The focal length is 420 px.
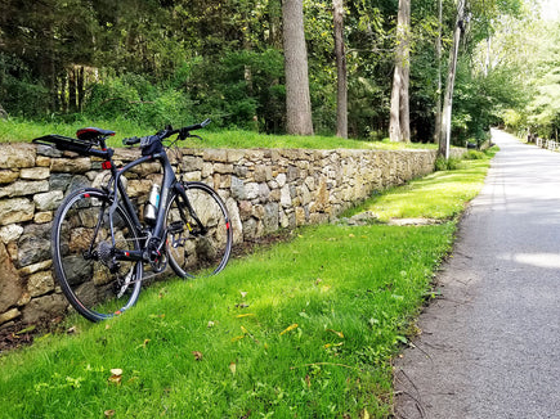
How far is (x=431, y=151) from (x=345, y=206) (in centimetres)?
1181

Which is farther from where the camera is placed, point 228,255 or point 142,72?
point 142,72

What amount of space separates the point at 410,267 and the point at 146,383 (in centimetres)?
264

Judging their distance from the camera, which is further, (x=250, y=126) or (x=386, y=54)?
(x=386, y=54)

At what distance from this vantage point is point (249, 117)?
38.1ft

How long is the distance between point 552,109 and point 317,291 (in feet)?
142

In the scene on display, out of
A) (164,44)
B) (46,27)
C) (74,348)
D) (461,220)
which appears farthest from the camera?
(164,44)

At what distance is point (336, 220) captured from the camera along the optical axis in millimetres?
7911

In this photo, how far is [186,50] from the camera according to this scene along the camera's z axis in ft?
42.6

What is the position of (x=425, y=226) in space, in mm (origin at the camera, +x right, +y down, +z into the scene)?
(2144, 256, 6092)

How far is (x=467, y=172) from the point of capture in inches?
643

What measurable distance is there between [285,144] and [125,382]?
5.44m

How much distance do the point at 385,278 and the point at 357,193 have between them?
6395mm

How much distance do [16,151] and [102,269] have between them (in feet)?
3.71

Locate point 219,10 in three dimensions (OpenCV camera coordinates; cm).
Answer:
(-214, -713, 1542)

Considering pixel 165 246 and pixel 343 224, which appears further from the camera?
pixel 343 224

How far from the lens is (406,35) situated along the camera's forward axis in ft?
45.6

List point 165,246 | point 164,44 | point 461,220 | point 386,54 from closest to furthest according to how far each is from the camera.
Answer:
point 165,246 < point 461,220 < point 164,44 < point 386,54

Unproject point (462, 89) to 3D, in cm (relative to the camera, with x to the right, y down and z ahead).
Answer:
(1139, -750, 2555)

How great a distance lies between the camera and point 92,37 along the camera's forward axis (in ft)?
33.0

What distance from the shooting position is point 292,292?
11.1ft

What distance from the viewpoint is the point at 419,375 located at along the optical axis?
2352 mm

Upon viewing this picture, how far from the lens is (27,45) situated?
9.21 meters
